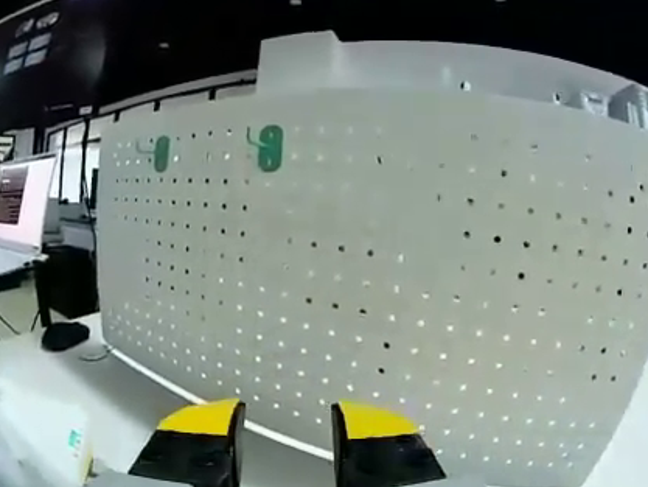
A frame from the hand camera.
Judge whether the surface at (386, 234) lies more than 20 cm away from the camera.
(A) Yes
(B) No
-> A
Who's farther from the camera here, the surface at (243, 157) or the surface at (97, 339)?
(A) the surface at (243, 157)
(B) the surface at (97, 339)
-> B
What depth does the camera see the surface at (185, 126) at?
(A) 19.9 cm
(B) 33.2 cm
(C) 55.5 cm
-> B
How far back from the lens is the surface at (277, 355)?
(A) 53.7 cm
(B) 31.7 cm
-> B
